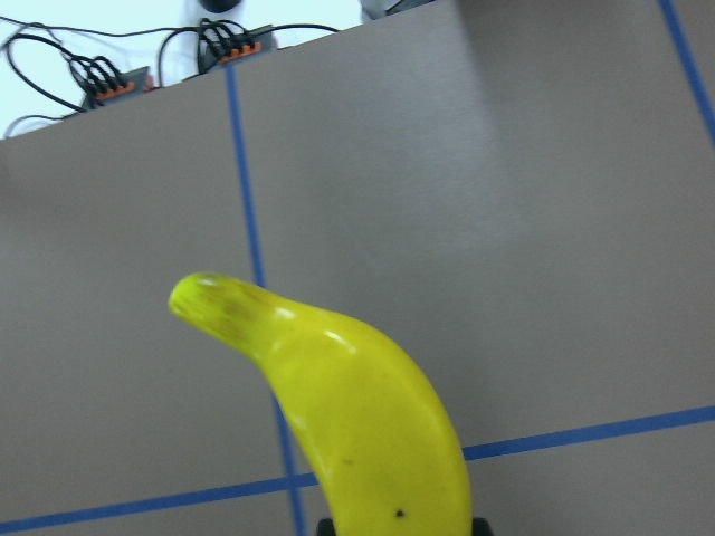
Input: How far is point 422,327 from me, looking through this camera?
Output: 42.1 centimeters.
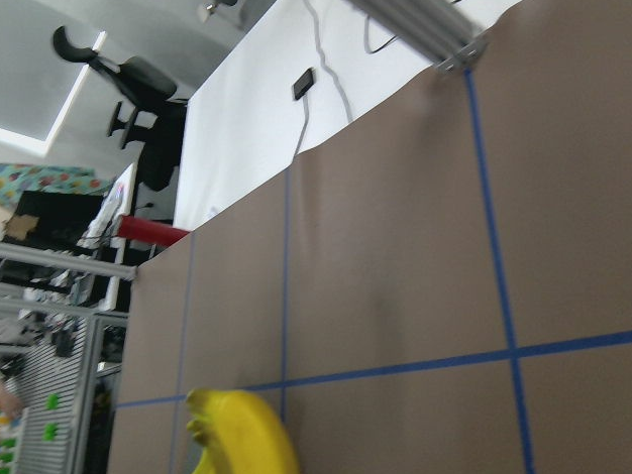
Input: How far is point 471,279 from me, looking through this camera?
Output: 53.9 centimeters.
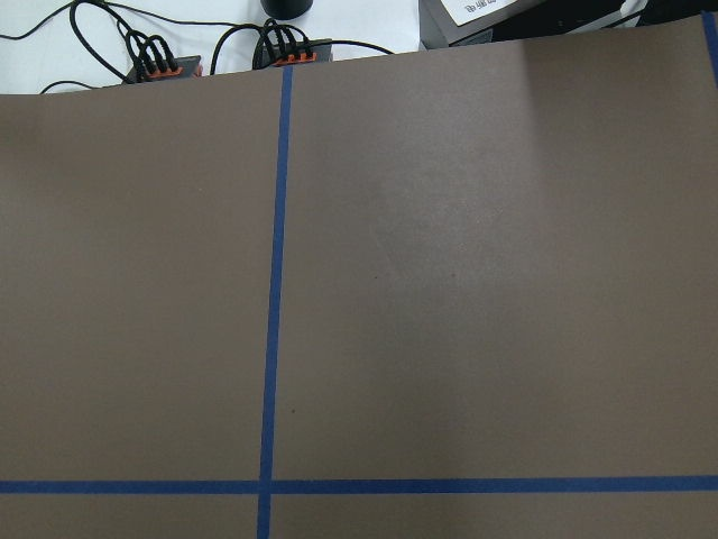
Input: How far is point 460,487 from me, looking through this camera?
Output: 38.6 centimeters.
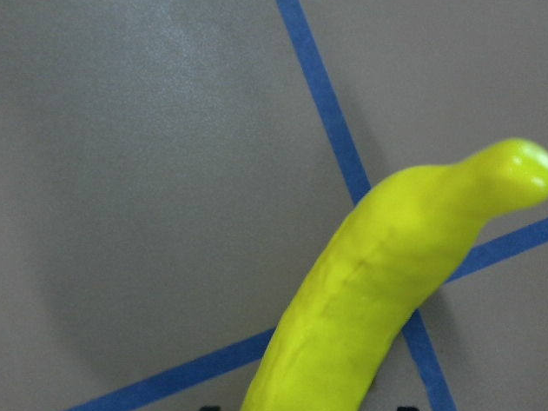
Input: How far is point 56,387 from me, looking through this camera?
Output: 16.2 centimeters.
